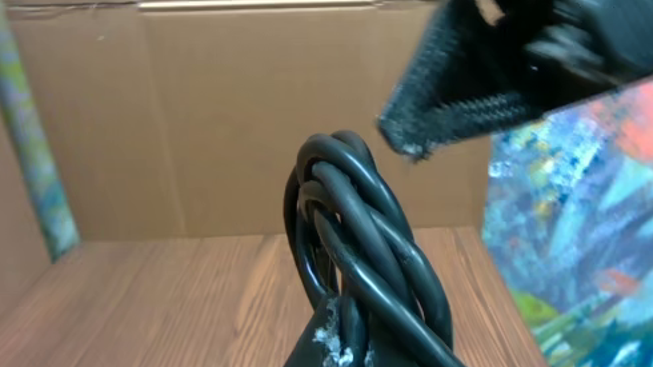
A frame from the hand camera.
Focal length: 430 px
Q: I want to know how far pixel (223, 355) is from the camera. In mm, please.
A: 617 mm
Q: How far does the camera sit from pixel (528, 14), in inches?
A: 6.9 in
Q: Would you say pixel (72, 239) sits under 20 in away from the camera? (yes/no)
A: No
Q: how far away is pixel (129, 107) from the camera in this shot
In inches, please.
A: 30.4 in
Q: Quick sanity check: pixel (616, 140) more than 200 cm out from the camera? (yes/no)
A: No
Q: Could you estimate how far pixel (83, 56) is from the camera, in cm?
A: 73.8 cm
